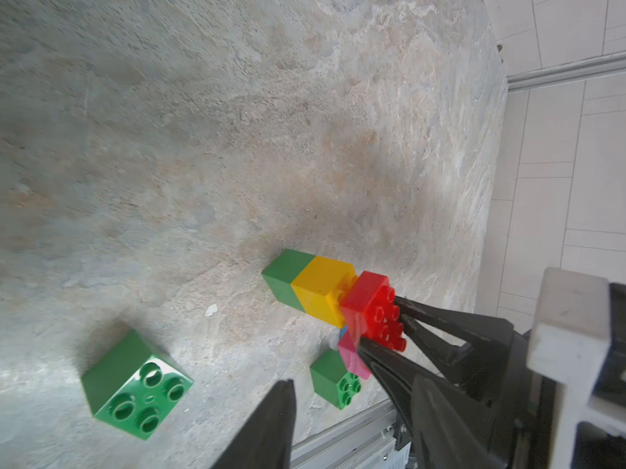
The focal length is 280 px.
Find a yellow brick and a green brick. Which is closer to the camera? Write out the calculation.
Yellow brick: pixel (323, 283), depth ≈ 19.0 cm
Green brick: pixel (136, 384), depth ≈ 13.6 cm
Compare the depths: 13.6 < 19.0
Closer: green brick
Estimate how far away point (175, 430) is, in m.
0.186
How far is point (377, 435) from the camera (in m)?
0.394
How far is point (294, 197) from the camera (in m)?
0.240
